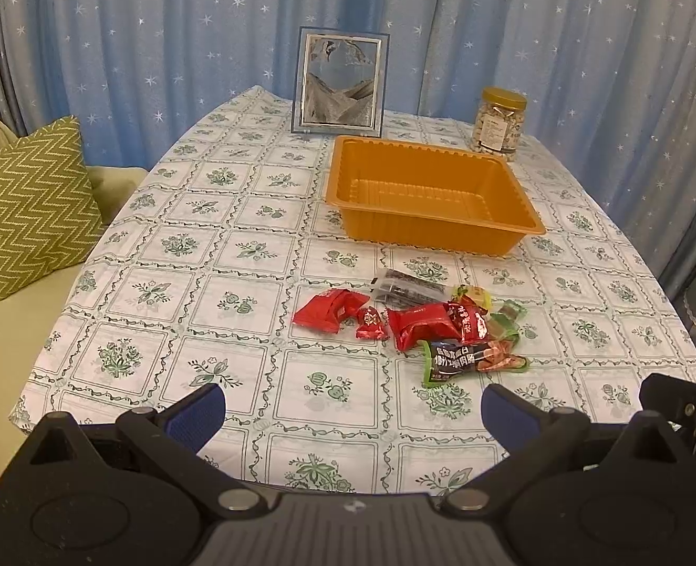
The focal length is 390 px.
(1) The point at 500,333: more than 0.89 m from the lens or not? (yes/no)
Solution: No.
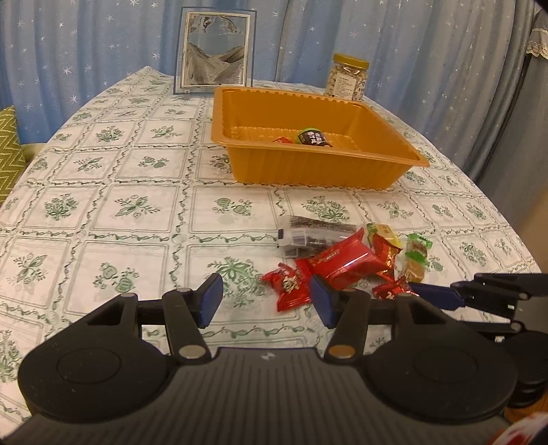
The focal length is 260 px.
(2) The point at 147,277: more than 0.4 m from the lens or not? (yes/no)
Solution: No.
